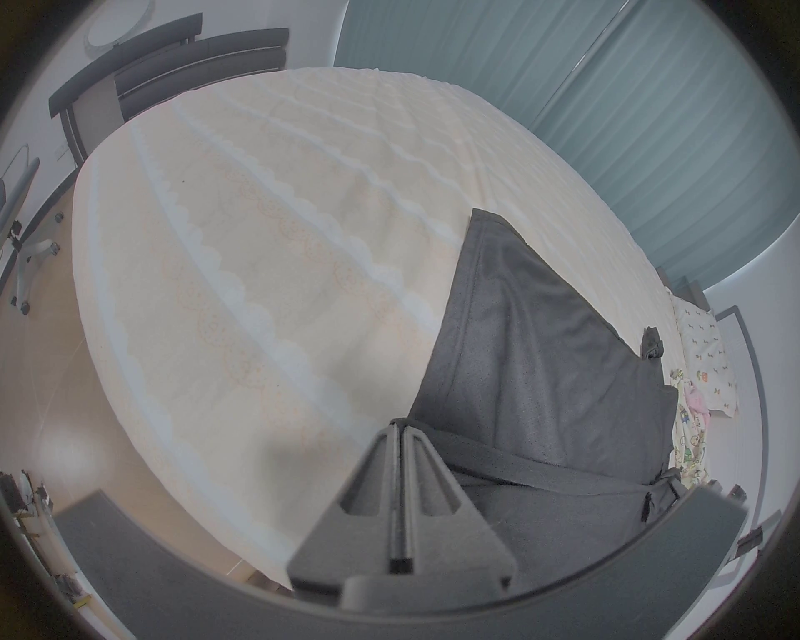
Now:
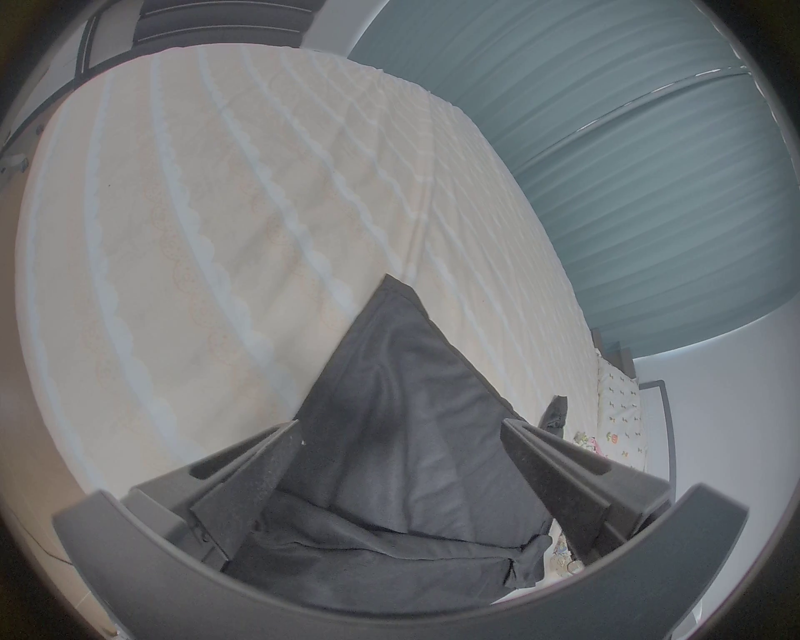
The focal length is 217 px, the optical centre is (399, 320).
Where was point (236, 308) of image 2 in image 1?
[352, 246]
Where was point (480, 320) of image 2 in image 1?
[561, 250]
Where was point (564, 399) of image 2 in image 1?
[654, 330]
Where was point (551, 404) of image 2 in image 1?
[645, 335]
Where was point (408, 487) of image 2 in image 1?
[557, 411]
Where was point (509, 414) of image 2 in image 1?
[616, 339]
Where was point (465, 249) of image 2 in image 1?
[523, 192]
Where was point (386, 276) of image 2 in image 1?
[474, 210]
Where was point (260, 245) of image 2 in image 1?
[356, 198]
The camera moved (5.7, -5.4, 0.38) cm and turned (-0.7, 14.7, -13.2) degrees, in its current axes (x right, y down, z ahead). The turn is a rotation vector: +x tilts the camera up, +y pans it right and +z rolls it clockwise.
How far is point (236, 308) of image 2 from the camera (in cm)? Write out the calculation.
Same point in image 1: (352, 246)
Lens distortion: too large to triangulate
Estimated depth ≈ 12.6 cm
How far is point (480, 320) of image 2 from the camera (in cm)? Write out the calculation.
Same point in image 1: (561, 250)
Lens distortion: too large to triangulate
Estimated depth ≈ 29.6 cm
